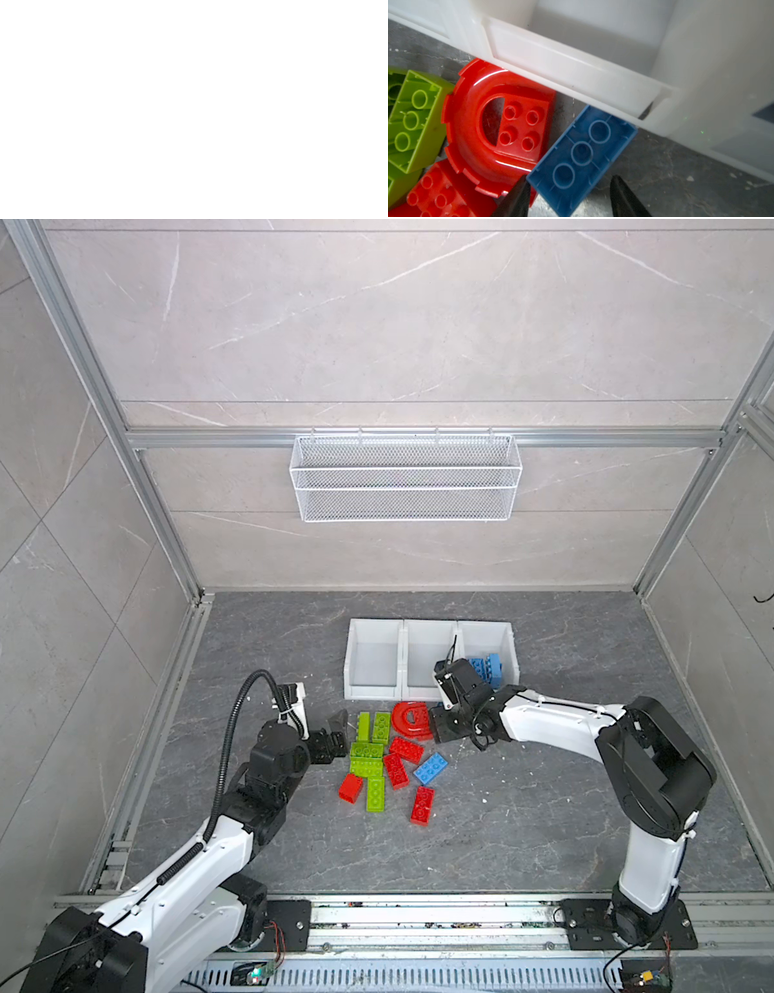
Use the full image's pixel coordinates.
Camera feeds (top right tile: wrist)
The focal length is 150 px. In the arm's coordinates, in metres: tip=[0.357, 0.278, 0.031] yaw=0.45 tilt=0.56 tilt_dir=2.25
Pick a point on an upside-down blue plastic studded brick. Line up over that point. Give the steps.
Upside-down blue plastic studded brick: at (582, 158)
Where the gripper would land: (570, 181)
Gap right in the picture ~ 0.008 m
Gap up in the picture ~ 0.017 m
Picture right, in the arm's axes = (cos(yaw), sin(yaw)) = (cos(0.45), sin(0.45)) = (0.900, 0.435)
Picture up, in the arm's axes = (-sin(yaw), cos(yaw)) = (-0.435, 0.900)
Move = gap right * picture right + gap up * picture up = 0.008 * (0.900, 0.435) + 0.017 * (-0.435, 0.900) = (0.000, 0.019) m
Goal = tip + move = (0.357, 0.278) + (0.000, 0.019) = (0.357, 0.297) m
Length of the move = sqrt(0.000**2 + 0.019**2) = 0.019 m
Lined up before the move (within 0.02 m)? 0.019 < 0.02, so yes
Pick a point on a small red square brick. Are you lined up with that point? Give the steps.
Small red square brick: at (520, 127)
Where the gripper would land: (570, 181)
Gap right in the picture ~ -0.034 m
Gap up in the picture ~ 0.032 m
Picture right, in the arm's axes = (cos(yaw), sin(yaw)) = (cos(0.45), sin(0.45)) = (0.900, 0.435)
Picture up, in the arm's axes = (-sin(yaw), cos(yaw)) = (-0.435, 0.900)
Move = gap right * picture right + gap up * picture up = -0.034 * (0.900, 0.435) + 0.032 * (-0.435, 0.900) = (-0.045, 0.014) m
Goal = tip + move = (0.357, 0.278) + (-0.045, 0.014) = (0.312, 0.292) m
Length of the move = sqrt((-0.045)**2 + 0.014**2) = 0.047 m
Lined up (within 0.02 m)? 0.047 >= 0.02, so no
